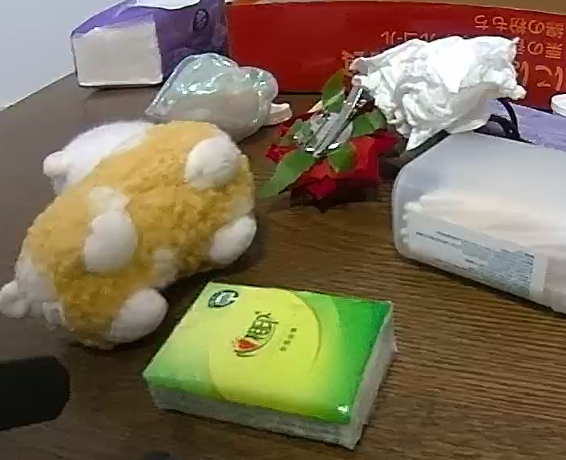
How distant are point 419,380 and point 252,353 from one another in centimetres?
5.3

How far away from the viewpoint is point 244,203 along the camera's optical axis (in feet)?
0.759

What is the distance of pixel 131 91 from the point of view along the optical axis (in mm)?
524

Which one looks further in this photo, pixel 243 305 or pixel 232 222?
pixel 232 222

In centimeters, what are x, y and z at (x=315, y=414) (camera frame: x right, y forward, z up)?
(0.8, 14.9, -4.7)

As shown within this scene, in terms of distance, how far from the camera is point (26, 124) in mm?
497

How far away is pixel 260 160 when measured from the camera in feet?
1.116

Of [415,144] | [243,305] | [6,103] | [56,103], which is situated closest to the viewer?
[243,305]

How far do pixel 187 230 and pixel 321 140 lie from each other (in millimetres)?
87

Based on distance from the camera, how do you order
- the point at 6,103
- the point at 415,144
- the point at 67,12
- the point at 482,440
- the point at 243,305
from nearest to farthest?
the point at 482,440 → the point at 243,305 → the point at 415,144 → the point at 67,12 → the point at 6,103

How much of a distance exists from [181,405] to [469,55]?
0.173 m

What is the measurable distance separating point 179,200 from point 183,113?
0.452 feet

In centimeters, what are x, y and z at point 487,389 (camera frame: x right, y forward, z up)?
(6.2, 16.9, -4.8)

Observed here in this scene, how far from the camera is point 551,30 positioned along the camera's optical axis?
343 mm

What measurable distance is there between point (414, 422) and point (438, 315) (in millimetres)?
51

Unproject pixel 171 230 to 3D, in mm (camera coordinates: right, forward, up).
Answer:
(-40, 211, 1)

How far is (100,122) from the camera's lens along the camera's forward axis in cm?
46.1

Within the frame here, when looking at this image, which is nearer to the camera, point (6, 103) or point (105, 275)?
point (105, 275)

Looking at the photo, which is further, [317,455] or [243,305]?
[243,305]

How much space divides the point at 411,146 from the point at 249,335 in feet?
0.386

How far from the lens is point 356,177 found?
26.6 cm

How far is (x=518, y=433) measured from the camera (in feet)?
0.501

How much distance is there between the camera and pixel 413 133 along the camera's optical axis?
0.821 ft
